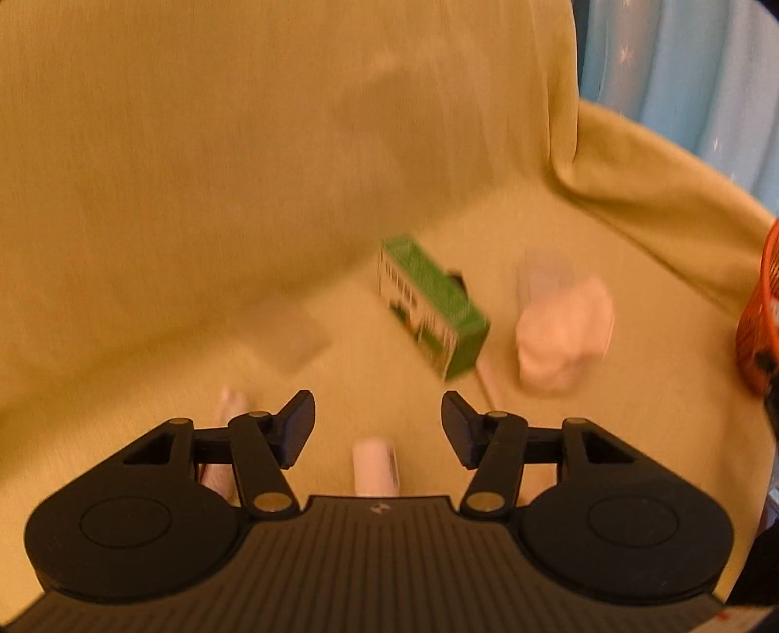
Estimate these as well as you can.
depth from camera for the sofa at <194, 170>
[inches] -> Roughly 7.7 in.
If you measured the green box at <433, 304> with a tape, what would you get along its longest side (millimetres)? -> Roughly 119 mm.
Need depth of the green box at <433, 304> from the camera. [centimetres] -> Roughly 25.0 cm.
